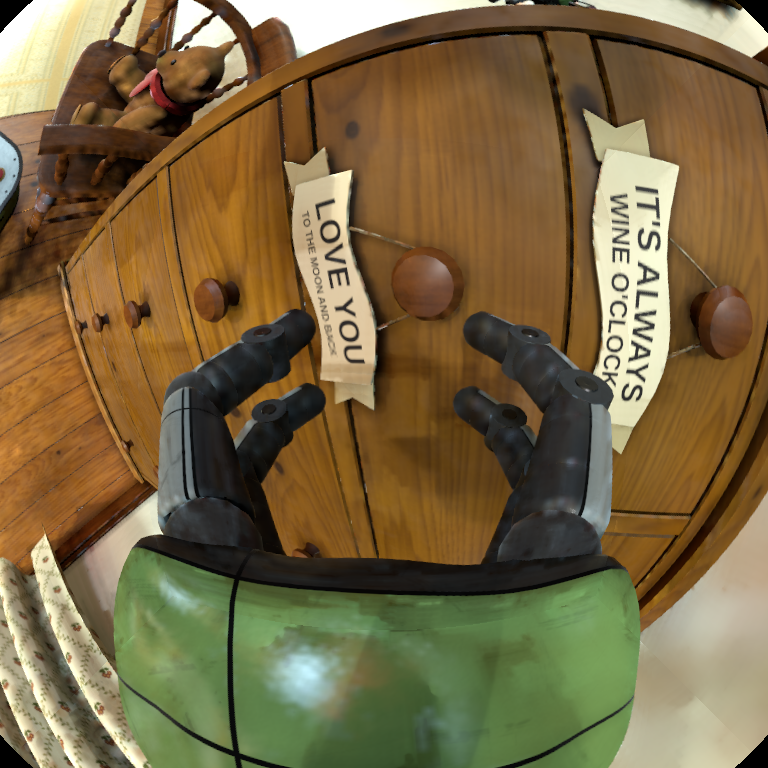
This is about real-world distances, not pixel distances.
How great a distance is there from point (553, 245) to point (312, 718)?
0.215m

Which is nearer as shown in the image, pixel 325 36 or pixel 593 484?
pixel 593 484

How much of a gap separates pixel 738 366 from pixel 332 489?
42.1cm

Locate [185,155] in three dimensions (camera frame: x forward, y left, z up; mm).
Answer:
(235, 223, 257)

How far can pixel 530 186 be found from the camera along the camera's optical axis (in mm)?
149

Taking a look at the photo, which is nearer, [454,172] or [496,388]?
[454,172]

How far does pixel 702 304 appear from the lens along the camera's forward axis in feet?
0.353

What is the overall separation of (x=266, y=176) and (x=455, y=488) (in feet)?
1.078

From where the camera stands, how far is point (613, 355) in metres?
0.160

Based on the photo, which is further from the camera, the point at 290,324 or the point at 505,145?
the point at 505,145

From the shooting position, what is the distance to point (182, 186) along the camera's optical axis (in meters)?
0.256

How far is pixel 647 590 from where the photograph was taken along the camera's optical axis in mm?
227

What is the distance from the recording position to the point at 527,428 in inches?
4.55

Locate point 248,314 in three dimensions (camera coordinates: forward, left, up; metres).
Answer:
(0.291, 0.137, 0.070)

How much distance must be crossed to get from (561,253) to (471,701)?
0.206 meters

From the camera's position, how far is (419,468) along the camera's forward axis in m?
0.284

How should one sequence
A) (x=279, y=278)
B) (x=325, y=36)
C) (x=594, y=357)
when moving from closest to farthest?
1. (x=594, y=357)
2. (x=279, y=278)
3. (x=325, y=36)

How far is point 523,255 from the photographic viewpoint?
0.171 meters

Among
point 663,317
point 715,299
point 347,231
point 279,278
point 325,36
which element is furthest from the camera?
point 325,36

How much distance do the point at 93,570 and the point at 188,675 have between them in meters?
1.235

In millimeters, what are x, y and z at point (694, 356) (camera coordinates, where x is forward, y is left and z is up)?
(139, -213, 19)

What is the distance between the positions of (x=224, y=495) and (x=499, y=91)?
23.7cm

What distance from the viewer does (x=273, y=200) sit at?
22.3 cm
